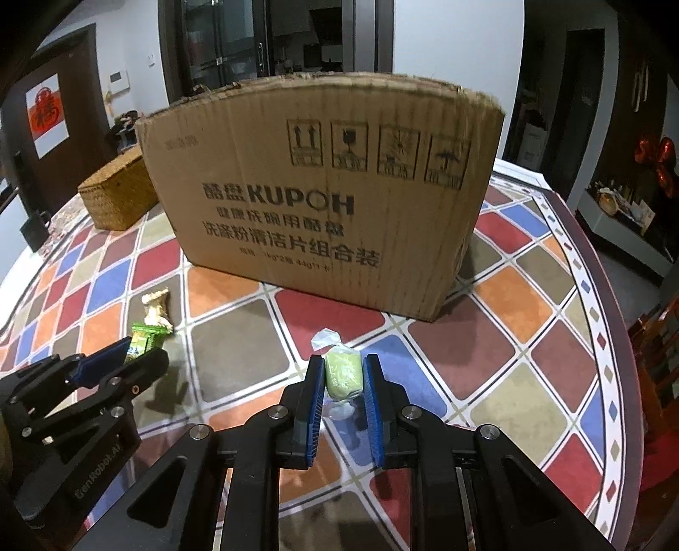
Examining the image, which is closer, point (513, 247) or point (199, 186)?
point (199, 186)

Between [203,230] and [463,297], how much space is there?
214mm

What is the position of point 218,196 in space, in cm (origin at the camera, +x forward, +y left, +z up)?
(14.7, 8.0, 6.2)

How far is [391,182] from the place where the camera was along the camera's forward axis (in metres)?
0.11

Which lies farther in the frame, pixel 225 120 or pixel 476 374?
pixel 476 374

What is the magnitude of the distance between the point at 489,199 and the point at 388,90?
0.31 m

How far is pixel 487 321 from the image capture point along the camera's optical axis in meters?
0.18

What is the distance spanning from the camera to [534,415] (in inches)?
5.16

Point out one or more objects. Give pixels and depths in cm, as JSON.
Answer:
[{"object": "green snack", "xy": [142, 343], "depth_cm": 12.7}, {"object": "gold snack", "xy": [157, 307], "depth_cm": 18.5}]

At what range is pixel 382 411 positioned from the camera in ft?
0.25

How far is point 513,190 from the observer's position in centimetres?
34.6

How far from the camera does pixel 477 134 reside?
80 mm

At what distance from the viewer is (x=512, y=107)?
791 mm

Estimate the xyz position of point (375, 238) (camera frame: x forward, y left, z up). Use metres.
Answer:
(0.139, -0.018, 0.029)

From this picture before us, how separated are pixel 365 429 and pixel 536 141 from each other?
356.1cm

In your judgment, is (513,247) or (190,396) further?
(513,247)

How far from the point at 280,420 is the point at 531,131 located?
11.690 ft

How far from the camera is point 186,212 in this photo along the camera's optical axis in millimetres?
169
